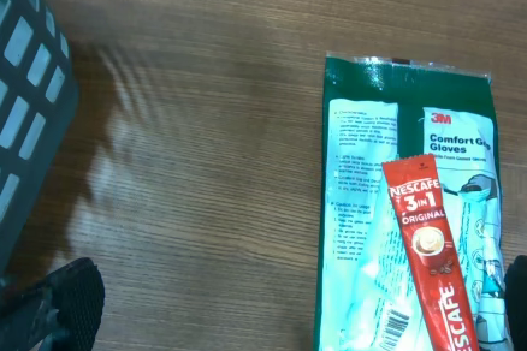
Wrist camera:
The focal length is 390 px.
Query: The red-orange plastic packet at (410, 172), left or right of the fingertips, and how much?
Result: 6.4cm to the right
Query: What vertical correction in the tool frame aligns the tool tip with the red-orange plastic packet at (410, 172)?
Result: 4.9cm down
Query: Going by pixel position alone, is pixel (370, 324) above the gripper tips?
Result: No
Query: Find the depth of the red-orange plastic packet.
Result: Approximately 23.8cm
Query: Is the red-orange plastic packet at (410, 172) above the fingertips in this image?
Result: Yes
